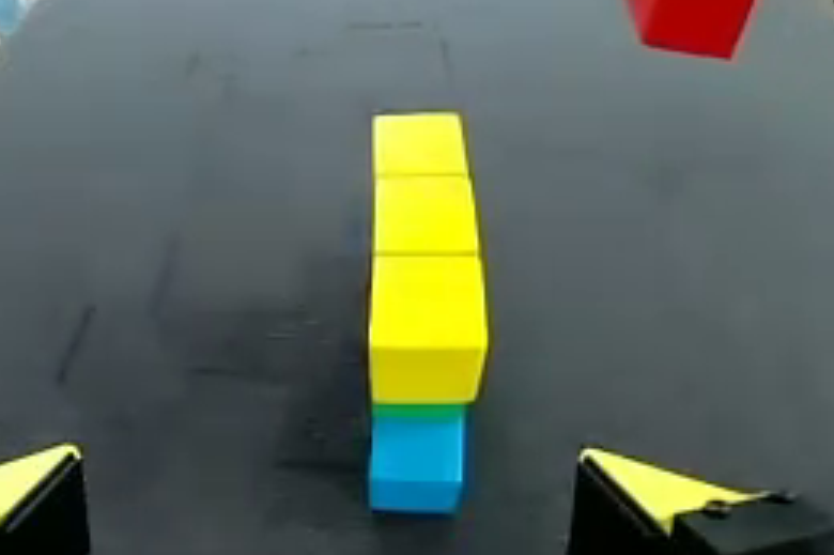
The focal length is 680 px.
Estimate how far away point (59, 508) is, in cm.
9.3
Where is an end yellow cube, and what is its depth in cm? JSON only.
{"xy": [428, 328], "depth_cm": 17.4}
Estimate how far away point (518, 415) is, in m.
0.24
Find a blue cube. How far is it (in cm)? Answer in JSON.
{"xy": [418, 441], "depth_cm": 21.0}
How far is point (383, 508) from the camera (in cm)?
22.1
